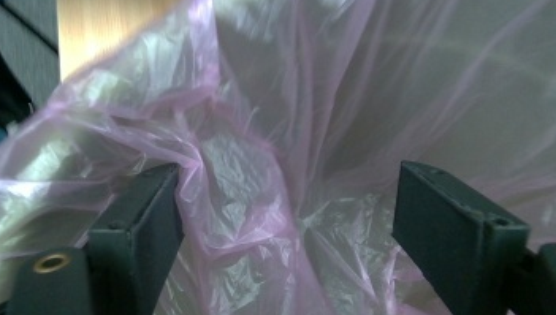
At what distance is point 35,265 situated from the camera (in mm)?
59

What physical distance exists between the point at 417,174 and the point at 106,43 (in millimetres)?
291

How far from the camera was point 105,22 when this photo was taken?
0.297 m

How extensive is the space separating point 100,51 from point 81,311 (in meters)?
0.293

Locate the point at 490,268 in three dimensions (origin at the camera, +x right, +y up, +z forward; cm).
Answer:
(4.2, -2.2, 7.0)

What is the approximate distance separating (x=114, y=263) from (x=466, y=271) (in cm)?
7.2

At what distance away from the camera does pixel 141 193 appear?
0.261 feet

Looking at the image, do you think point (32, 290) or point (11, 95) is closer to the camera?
point (32, 290)

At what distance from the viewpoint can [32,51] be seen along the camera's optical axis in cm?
89.8

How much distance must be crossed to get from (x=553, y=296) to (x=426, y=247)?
0.105 ft

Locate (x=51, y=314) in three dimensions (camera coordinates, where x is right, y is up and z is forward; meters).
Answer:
(-0.034, -0.023, 0.049)

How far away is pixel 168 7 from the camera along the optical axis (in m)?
0.307

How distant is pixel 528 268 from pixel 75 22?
34.9 centimetres

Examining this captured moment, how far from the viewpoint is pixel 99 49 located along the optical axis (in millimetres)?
289

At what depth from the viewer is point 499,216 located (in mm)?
72

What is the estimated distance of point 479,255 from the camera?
7.1cm

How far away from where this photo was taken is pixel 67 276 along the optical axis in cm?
5.7

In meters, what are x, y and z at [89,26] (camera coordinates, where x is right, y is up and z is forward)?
(-0.166, 0.116, 0.294)

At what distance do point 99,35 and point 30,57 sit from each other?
0.809 m

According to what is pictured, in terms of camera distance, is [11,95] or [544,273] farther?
[11,95]
